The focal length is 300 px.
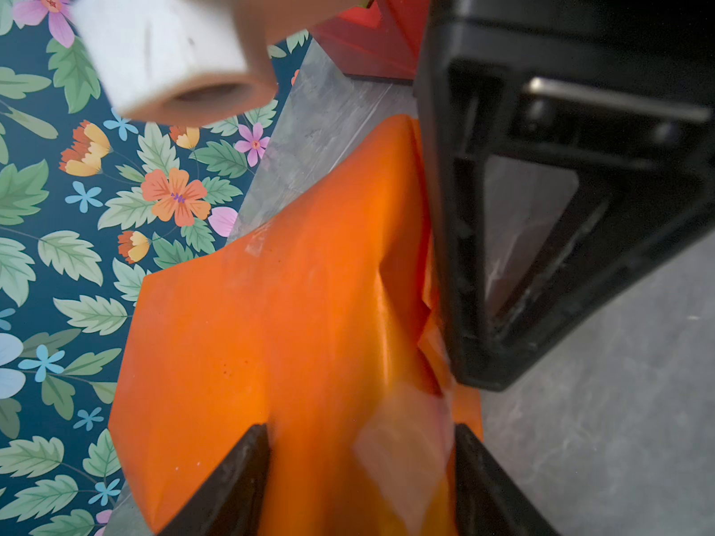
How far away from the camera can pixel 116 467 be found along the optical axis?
410 mm

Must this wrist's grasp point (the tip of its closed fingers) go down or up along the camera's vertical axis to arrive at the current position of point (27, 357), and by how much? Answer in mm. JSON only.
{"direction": "down", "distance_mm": 44}

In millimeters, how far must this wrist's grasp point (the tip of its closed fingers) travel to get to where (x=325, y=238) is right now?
63

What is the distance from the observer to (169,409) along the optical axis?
14.5 centimetres

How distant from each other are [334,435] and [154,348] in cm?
15.1

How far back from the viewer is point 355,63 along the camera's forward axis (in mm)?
284

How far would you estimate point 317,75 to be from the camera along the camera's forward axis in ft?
1.337

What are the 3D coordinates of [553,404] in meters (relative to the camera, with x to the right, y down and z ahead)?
(0.073, 0.048, 0.110)

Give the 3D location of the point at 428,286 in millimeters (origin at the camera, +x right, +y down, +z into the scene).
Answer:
(20, 5, 86)

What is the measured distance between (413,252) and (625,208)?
4.9 centimetres

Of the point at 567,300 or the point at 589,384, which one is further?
the point at 589,384

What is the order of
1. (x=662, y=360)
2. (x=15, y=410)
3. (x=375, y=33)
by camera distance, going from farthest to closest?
(x=15, y=410)
(x=375, y=33)
(x=662, y=360)

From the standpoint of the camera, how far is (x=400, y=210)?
3.49 inches

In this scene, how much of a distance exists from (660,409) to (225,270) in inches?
7.12

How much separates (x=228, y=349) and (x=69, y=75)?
42.1 cm

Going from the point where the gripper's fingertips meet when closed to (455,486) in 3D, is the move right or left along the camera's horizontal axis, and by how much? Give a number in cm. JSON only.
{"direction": "right", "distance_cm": 2.6}

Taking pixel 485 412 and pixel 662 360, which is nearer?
pixel 662 360

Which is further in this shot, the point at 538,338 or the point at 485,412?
the point at 485,412

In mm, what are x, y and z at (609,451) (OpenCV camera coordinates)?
(82, 56, 96)

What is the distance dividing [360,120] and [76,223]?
357 millimetres

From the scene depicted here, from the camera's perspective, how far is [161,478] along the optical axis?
5.23 inches

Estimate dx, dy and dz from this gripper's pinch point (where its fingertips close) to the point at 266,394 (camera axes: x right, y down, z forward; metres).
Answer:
(-0.031, -0.011, 0.010)

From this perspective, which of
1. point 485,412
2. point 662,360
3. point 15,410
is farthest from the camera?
point 15,410

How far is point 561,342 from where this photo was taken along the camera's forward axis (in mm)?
115

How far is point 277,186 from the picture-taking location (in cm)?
36.9

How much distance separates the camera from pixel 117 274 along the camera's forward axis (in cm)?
39.2

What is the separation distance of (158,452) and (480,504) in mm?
144
